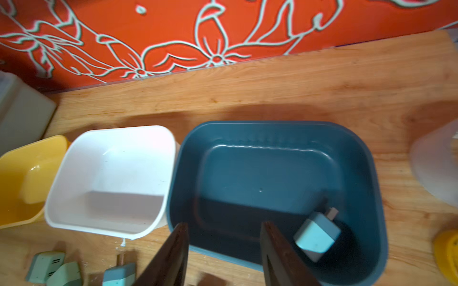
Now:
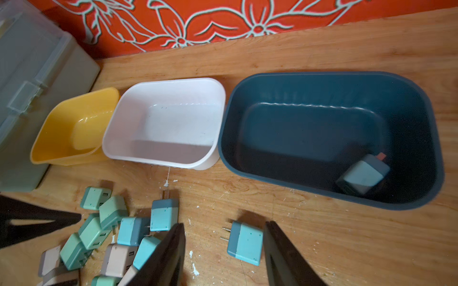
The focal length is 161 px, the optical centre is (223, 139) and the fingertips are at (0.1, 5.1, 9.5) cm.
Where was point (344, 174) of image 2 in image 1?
[296, 237]
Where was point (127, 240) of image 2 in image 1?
out of view
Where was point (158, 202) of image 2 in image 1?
[110, 272]
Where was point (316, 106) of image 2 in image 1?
[273, 148]
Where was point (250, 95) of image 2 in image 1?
[206, 140]
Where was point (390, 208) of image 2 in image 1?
out of view
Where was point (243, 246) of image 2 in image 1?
out of view
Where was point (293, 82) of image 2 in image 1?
[244, 129]
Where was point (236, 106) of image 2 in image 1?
[190, 155]
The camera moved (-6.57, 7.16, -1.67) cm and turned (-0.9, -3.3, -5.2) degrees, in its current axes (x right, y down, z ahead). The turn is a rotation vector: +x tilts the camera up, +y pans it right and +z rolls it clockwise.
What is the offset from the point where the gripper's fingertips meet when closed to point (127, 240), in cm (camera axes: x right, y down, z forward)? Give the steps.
Match in image 1: out of view, so can't triangulate
Depth by eye ≈ 27.1 cm
Right of the camera ≈ -16.3 cm
Down from the camera ≈ 16.0 cm
From the fingertips = (right, down, depth) - fingertips = (-16.3, 16.0, 27.1) - (0.1, 5.1, 9.5) = (-16.4, 10.9, 17.6) cm
Would closing now pinch that exact spot? no
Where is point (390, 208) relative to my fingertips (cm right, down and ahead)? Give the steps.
Match in image 1: out of view, so can't triangulate
Depth by eye ≈ 15.9 cm
Right of the camera ≈ 16.5 cm
Down from the camera ≈ 6.4 cm
From the fingertips = (right, down, depth) - fingertips = (16.5, 6.4, 15.9) - (0.1, 5.1, 9.5) = (16.4, 1.3, 6.4) cm
Would closing now pinch that exact spot? no
